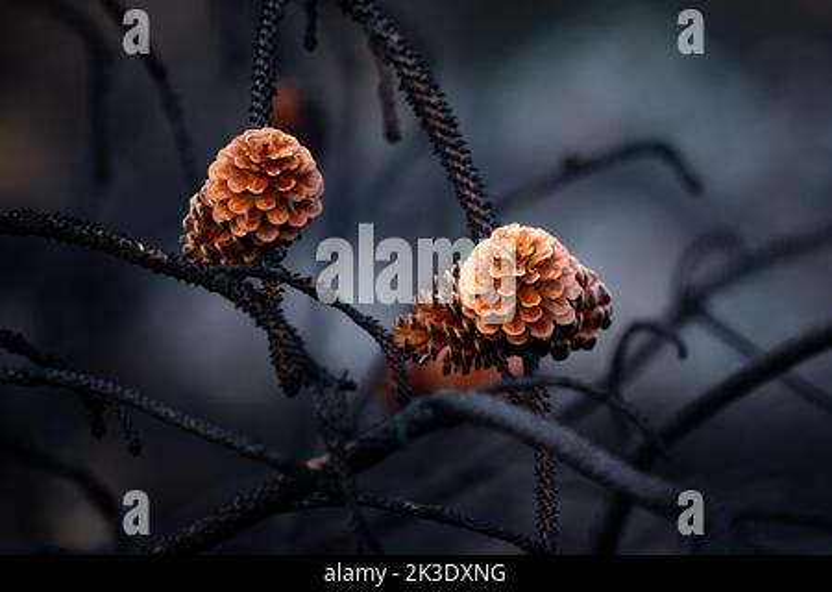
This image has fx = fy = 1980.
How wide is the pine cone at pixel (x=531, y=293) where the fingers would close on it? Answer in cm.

6

